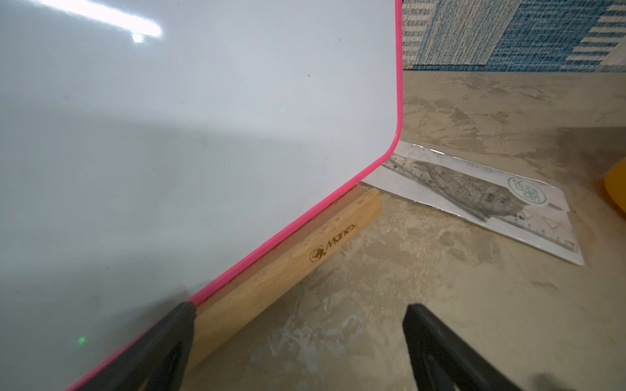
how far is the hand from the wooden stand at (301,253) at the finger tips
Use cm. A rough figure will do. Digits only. 3
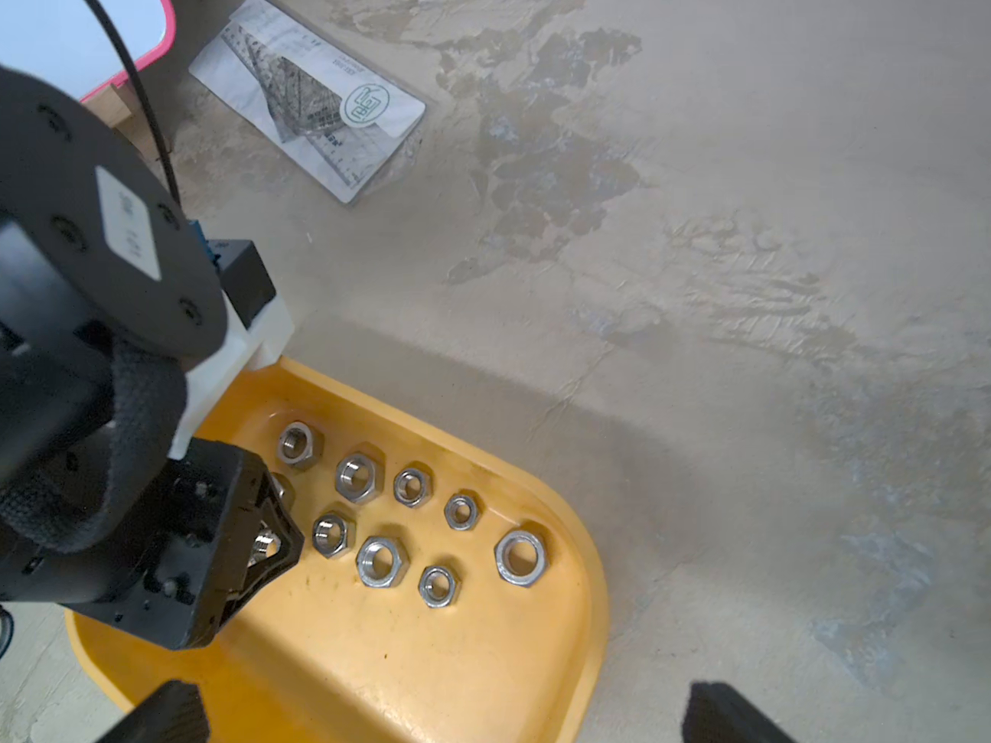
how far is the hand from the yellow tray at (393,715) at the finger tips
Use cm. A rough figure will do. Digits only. 19
